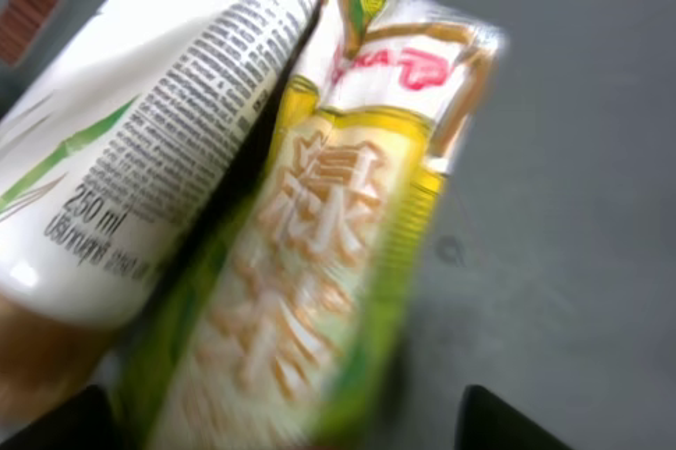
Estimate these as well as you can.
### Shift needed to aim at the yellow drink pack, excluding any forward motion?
0.2 inches left; 0.8 inches up.

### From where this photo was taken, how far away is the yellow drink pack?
About 2.8 inches.

